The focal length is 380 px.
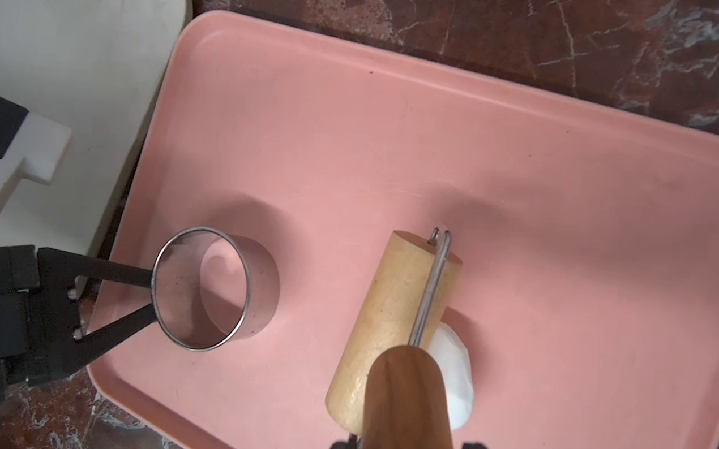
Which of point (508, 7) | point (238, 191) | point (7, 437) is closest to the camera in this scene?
point (508, 7)

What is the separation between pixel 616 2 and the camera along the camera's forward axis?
203mm

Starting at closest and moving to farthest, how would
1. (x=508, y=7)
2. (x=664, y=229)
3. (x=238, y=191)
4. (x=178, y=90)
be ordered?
(x=664, y=229), (x=508, y=7), (x=238, y=191), (x=178, y=90)

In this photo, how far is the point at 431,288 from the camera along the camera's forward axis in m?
0.14

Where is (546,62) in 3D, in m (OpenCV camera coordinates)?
(0.110, -0.088, 0.214)

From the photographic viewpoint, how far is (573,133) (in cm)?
20.2

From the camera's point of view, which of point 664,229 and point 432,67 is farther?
point 432,67

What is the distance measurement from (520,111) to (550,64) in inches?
1.24

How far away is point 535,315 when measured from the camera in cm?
20.2

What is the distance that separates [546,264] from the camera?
0.20m

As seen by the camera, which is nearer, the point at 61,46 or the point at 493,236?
the point at 493,236

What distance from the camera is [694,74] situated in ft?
0.61

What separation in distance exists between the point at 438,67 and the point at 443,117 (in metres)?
0.03

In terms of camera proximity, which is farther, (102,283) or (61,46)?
(61,46)

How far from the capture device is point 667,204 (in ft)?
0.60

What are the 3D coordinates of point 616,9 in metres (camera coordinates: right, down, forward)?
(0.145, -0.112, 0.202)

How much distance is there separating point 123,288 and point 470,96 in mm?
277

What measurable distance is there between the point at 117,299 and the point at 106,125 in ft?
0.42

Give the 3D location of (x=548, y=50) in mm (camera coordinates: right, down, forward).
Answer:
(111, -95, 214)

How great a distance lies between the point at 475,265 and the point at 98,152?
0.985 ft

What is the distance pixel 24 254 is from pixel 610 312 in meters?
0.30

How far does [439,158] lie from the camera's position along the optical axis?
0.23 m

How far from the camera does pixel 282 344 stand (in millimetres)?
258
